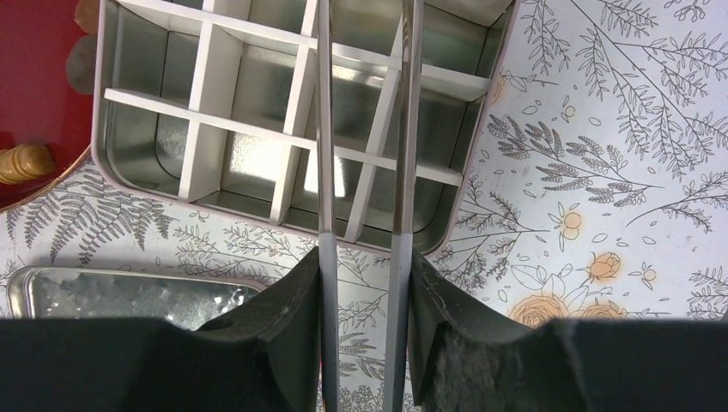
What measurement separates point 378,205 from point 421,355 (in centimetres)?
14.0

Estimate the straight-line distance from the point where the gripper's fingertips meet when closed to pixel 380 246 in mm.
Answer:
46

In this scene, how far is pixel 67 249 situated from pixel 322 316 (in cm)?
23.2

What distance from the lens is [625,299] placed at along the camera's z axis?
24.2cm

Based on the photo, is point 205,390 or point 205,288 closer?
point 205,390

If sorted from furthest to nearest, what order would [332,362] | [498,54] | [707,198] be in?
1. [707,198]
2. [498,54]
3. [332,362]

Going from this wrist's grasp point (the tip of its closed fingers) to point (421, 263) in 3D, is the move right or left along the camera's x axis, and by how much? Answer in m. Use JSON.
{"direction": "right", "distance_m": 0.018}

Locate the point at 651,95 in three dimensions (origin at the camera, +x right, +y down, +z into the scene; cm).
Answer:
(16.7, -6.7, 21.6)

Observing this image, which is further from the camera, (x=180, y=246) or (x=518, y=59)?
(x=180, y=246)

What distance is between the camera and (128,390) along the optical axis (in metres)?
0.033

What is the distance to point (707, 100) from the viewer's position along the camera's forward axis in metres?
0.216

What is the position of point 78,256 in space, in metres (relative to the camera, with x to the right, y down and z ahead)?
(-0.199, 0.032, 0.253)

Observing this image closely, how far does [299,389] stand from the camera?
0.091m

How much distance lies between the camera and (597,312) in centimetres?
24.5

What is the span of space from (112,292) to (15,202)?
7.8cm

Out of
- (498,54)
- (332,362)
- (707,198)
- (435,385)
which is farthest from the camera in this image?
(707,198)

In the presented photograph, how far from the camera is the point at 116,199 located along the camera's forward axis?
0.244 meters

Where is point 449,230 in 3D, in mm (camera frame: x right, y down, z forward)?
(40, 10, 180)

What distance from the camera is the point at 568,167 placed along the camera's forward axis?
22.7cm

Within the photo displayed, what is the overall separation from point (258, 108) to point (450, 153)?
11.9 cm

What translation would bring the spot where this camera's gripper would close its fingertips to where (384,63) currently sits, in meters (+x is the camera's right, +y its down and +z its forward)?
(0.008, -0.086, 0.020)

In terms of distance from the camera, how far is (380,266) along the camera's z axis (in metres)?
0.245

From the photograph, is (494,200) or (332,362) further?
(494,200)

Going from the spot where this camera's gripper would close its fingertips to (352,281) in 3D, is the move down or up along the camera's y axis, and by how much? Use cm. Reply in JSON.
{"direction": "down", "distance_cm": 3.0}

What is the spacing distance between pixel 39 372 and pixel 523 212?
23.9 centimetres

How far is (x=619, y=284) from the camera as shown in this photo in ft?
0.789

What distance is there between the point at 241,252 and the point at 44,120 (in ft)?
0.482
